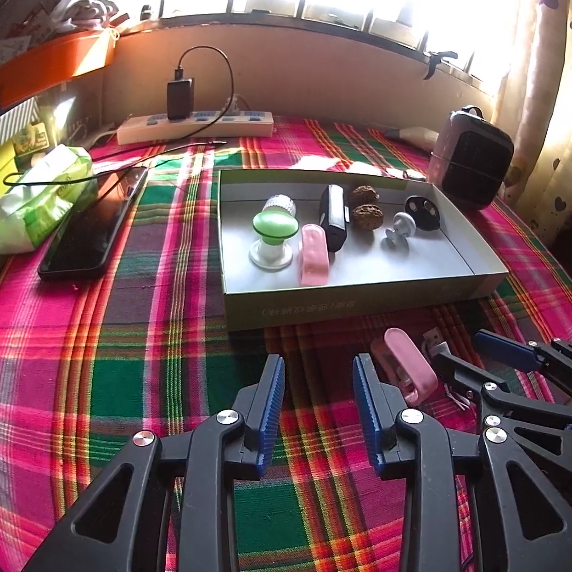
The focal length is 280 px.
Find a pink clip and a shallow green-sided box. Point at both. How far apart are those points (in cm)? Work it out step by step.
Pink clip: pixel (314, 254), depth ~ 19.2 cm
Shallow green-sided box: pixel (479, 277), depth ~ 20.4 cm
Difference in the image plane ~ 13.5 cm
Depth difference = 20.4 - 19.2 = 1.2 cm
Total distance = sqrt(difference in the image plane**2 + depth difference**2) = sqrt(13.5**2 + 1.2**2) = 13.6 cm
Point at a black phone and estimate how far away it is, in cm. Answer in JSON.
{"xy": [89, 227], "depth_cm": 18.7}
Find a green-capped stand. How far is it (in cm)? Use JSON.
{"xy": [273, 227], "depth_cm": 18.8}
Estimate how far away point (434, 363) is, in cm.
16.5
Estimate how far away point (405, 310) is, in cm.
20.8
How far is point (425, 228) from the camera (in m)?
0.28
